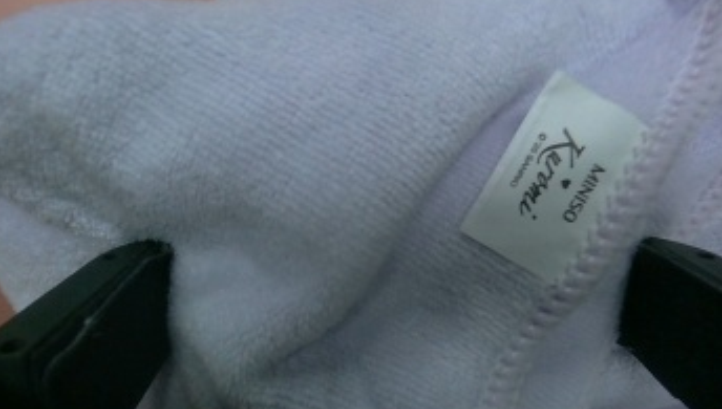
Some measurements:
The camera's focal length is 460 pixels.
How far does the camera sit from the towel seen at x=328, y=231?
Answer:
Approximately 77 millimeters.
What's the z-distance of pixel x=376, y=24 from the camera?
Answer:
It's roughly 81 millimeters from the lens.
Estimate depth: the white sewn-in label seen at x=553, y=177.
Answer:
Roughly 86 millimeters from the viewpoint.
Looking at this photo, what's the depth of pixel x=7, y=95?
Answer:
It's roughly 74 millimeters from the lens.
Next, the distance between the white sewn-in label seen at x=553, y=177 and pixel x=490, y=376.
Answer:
Roughly 39 millimeters in a straight line.
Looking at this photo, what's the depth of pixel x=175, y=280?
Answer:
Depth: 86 millimeters.
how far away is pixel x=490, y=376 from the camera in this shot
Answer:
Somewhere near 84 millimeters.
